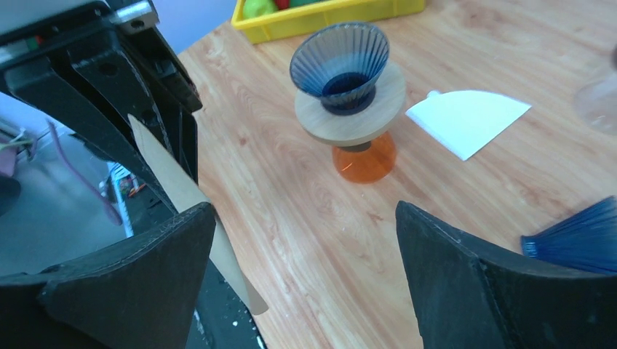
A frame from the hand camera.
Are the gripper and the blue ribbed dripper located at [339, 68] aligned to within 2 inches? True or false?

False.

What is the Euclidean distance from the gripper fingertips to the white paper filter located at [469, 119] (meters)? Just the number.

0.378

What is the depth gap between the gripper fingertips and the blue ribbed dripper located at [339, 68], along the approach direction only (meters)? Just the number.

0.222

